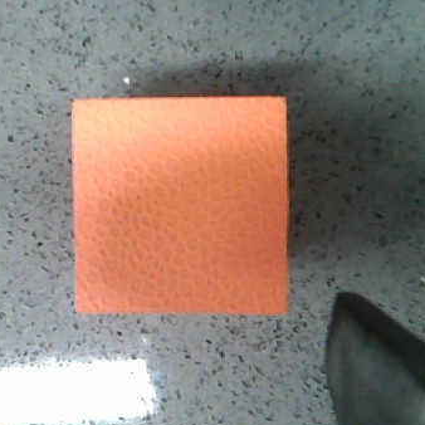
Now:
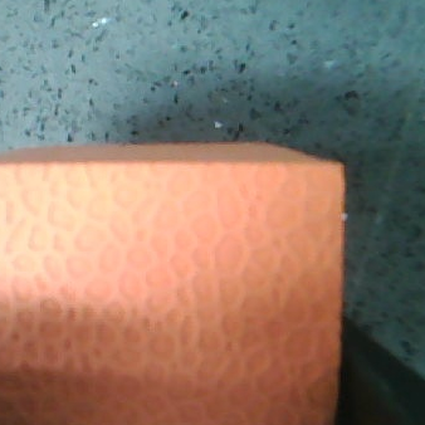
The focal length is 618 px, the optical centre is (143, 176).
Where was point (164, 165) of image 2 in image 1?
moved
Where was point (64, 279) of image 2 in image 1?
moved
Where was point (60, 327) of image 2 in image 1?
moved
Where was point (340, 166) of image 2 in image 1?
moved
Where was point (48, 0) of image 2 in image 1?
out of view
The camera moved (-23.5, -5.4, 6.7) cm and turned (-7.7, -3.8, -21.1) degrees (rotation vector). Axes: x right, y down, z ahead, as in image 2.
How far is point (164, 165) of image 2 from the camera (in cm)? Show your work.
Match in image 1: it moved, so can't triangulate
Depth: about 9.2 cm
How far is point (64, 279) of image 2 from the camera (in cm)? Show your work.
Match in image 1: it moved, so can't triangulate
Depth: about 9.3 cm
